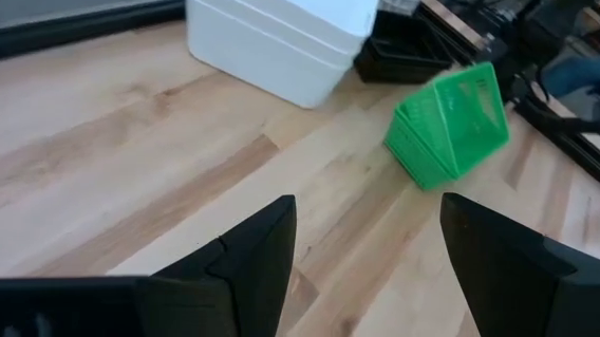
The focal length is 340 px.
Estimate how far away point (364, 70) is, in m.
0.510
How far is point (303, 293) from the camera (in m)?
0.304
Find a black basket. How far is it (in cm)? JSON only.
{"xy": [416, 61], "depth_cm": 50.9}
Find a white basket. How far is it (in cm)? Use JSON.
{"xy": [231, 45], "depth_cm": 38.3}
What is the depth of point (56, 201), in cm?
26.6
